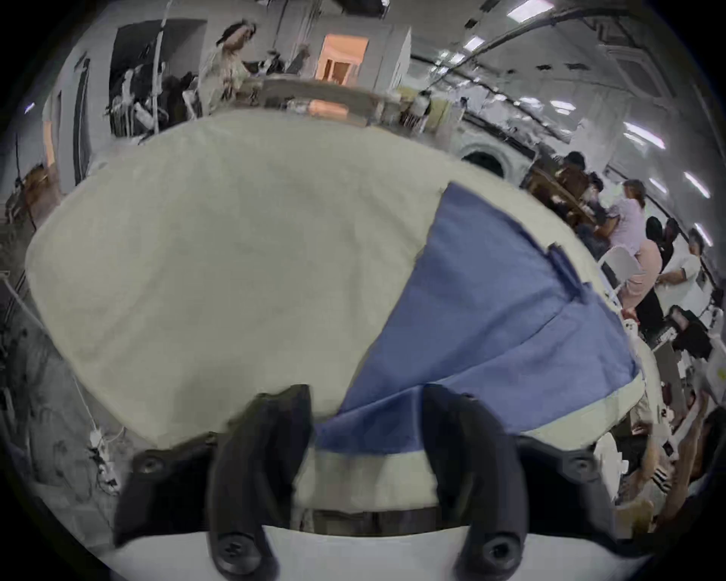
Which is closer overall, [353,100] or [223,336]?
[223,336]

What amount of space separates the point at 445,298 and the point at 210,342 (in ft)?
0.630

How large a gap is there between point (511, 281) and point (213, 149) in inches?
21.19

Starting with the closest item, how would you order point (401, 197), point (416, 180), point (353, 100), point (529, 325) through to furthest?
point (529, 325)
point (401, 197)
point (416, 180)
point (353, 100)

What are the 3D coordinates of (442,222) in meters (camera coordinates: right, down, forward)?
(0.109, -0.096, 0.276)

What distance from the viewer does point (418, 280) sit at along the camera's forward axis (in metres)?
0.194

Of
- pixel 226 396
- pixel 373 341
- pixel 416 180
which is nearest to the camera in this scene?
pixel 226 396

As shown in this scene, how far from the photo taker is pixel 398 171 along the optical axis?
381 mm

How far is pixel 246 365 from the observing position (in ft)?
0.387

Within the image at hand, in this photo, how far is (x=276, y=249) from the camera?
0.177 m

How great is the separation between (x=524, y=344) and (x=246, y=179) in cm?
38.2

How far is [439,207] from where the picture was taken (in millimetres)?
307

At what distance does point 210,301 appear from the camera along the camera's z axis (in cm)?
13.4

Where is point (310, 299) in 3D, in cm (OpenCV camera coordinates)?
(-4.0, 0.6, 15.7)

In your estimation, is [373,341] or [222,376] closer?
[222,376]

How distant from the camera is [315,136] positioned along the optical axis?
432 mm

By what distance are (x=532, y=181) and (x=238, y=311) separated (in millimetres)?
1762

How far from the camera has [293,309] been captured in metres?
0.149

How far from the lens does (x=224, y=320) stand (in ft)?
0.426

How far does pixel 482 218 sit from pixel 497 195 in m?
0.343

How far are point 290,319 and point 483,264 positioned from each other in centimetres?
22.5

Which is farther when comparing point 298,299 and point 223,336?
point 298,299

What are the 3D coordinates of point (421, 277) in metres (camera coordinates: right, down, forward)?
(0.055, -0.014, 0.197)
